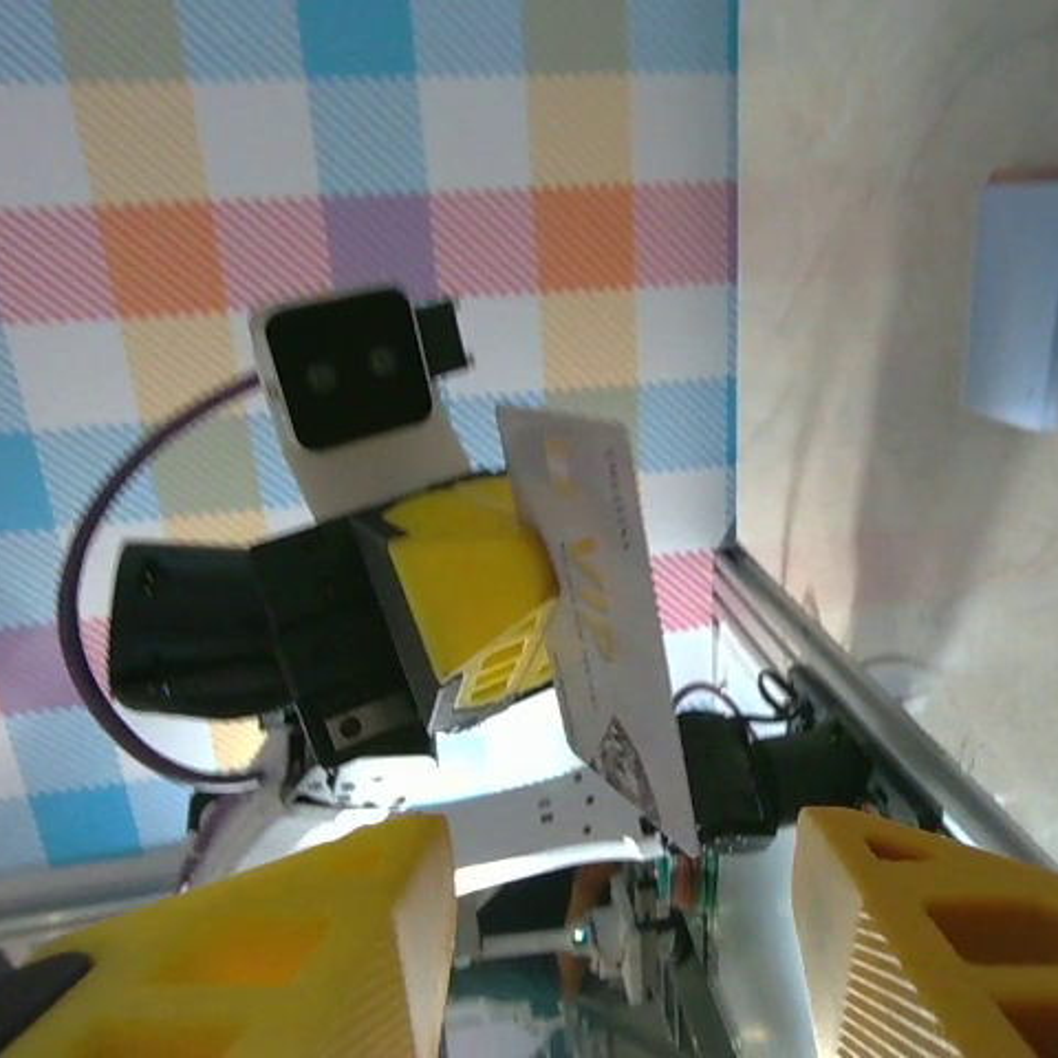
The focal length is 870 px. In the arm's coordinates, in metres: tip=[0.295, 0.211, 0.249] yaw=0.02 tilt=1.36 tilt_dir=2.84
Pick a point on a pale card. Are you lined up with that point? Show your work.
Pale card: pixel (596, 585)
Spot straight below the gripper: right of the picture
Offset right in the picture ≈ -0.077 m
Offset up in the picture ≈ 0.014 m
Picture right, in the arm's axes = (cos(yaw), sin(yaw)) = (cos(0.02), sin(0.02)) = (1.000, 0.020)
Picture up, in the arm's axes = (-sin(yaw), cos(yaw)) = (-0.020, 1.000)
Move = offset right · picture right + offset up · picture up = -0.077 · (1.000, 0.020) + 0.014 · (-0.020, 1.000) = (-0.077, 0.012) m
New position = tip + move = (0.295, 0.211) + (-0.077, 0.012) = (0.218, 0.223) m
Length of the move = √((-0.077)² + 0.012²) = 0.078 m
Lined up (within 0.02 m)? 0.078 ≥ 0.02, so no
